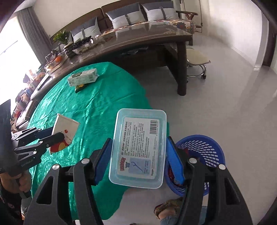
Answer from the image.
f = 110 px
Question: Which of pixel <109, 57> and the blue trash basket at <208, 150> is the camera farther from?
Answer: Probably pixel <109, 57>.

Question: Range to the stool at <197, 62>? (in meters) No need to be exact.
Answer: It's 0.68m away.

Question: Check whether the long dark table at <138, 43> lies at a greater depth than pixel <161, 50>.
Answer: no

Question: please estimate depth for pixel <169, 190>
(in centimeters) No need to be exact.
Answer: 48cm from the camera.

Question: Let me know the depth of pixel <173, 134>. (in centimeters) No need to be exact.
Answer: I'd estimate 66cm.

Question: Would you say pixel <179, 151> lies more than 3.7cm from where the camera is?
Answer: yes

